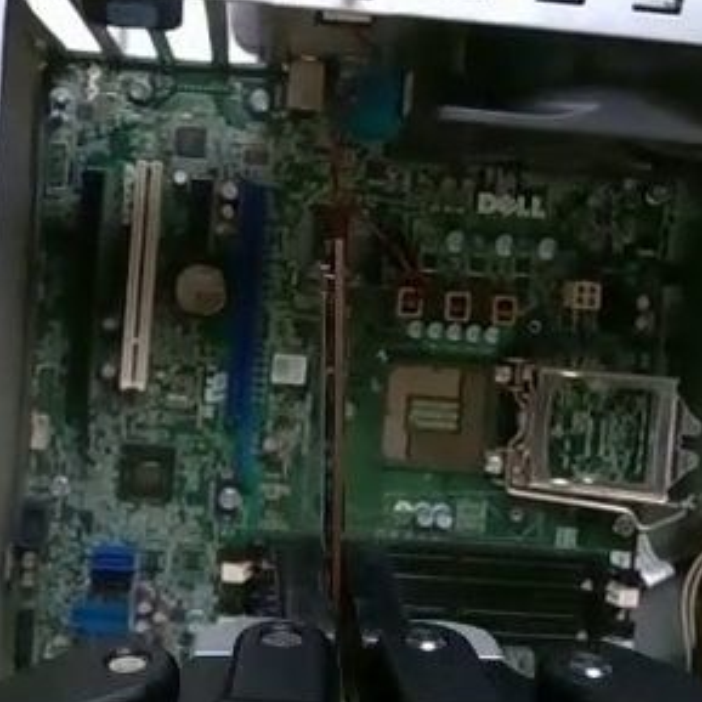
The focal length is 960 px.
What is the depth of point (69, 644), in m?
0.374
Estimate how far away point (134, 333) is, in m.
0.358
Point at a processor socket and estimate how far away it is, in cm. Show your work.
Location: (593, 436)
Endpoints: (521, 427), (688, 444)
Size in pixels = sqrt((688 - 521)^2 + (444 - 427)^2) = 168 px
Actual size: about 6.0 cm
Distance = focal length * actual size / size in pixels = 960 * 6.0 / 168 = 34.3 cm
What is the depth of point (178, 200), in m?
0.366
